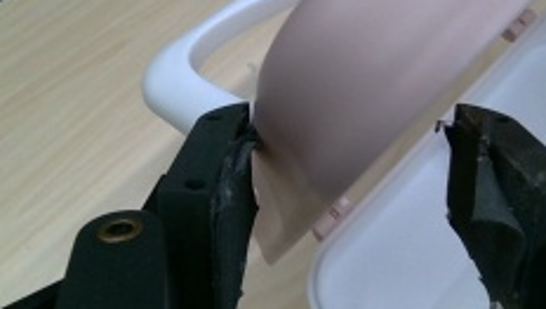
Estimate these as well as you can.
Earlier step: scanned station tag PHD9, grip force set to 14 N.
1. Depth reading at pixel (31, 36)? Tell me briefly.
I'd say 43.1 centimetres.
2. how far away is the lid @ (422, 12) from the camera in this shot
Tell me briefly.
The depth is 9.8 centimetres.
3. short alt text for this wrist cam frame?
Black gripper at a hinged pinkish panel
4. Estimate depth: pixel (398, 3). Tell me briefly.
Its depth is about 8.4 centimetres.
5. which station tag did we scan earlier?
PHD9
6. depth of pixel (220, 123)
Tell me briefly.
Approximately 10.1 centimetres.
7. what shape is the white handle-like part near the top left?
It's a smooth, rounded loop.
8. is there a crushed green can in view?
No, there's no can in view.
